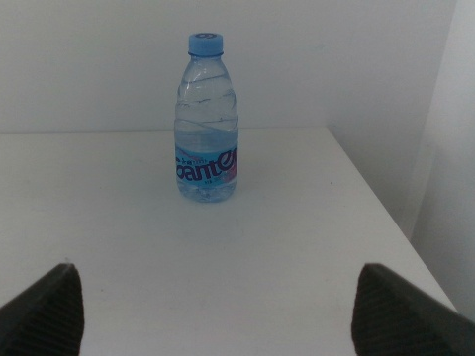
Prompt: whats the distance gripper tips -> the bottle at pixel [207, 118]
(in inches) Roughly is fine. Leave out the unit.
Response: 12

